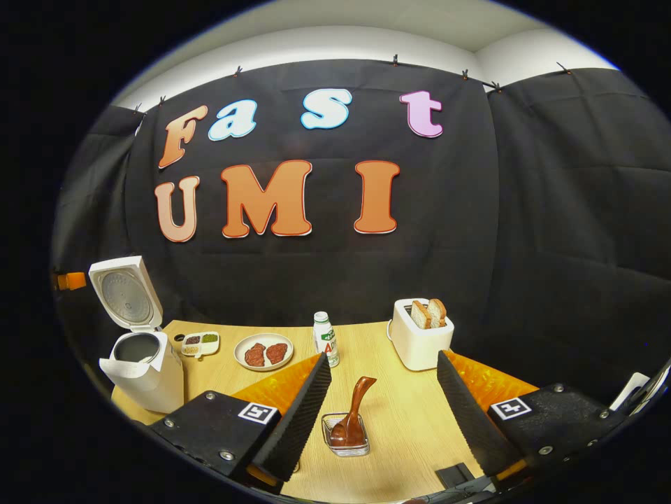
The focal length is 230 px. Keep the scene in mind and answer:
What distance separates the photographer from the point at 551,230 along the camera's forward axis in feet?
1.635

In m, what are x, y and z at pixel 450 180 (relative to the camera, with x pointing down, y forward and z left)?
(-0.326, 0.750, -0.436)

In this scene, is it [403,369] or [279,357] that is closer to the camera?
[403,369]

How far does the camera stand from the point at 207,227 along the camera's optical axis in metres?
0.817

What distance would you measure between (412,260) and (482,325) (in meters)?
0.521

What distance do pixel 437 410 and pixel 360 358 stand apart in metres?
0.295

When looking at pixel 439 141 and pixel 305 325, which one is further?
pixel 305 325

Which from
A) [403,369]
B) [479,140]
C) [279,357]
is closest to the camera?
[403,369]

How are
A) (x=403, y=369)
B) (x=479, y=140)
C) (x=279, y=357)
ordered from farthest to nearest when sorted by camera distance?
(x=479, y=140), (x=279, y=357), (x=403, y=369)

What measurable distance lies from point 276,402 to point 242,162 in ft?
2.909

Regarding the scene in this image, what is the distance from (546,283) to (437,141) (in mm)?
751

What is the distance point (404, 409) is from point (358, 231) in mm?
657

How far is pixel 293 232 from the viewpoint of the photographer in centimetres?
81.4

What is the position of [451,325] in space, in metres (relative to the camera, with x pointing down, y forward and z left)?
(0.200, 0.453, -0.270)

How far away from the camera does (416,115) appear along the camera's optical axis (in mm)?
696

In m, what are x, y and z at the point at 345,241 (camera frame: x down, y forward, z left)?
(-0.042, 0.818, -0.037)

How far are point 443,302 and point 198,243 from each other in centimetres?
109.4

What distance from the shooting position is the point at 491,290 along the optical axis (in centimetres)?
79.5

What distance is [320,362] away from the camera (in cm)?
13.2

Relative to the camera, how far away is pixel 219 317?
0.913 metres

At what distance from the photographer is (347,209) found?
2.595ft

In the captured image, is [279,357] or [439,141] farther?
[439,141]

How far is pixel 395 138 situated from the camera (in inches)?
28.49
